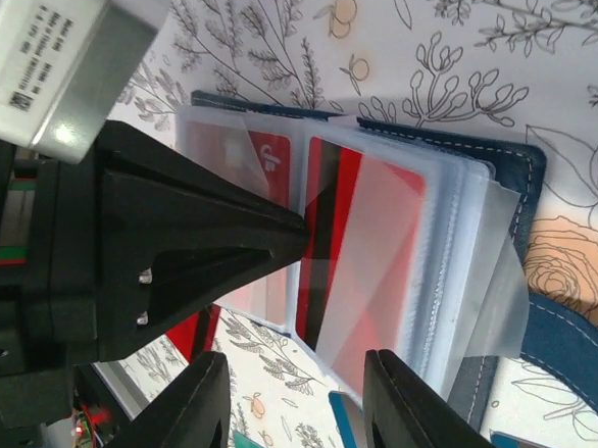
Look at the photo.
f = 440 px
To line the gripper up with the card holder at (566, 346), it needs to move 2.9 inches to the right.
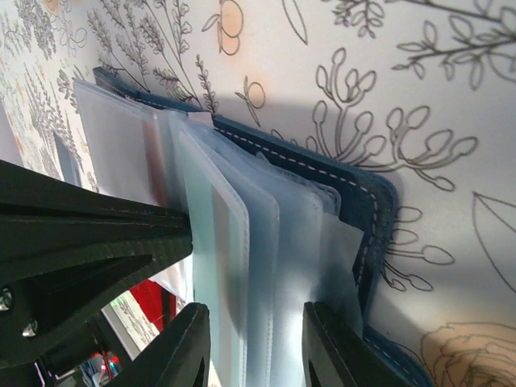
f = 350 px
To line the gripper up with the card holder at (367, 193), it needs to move 0.9 inches to the right.
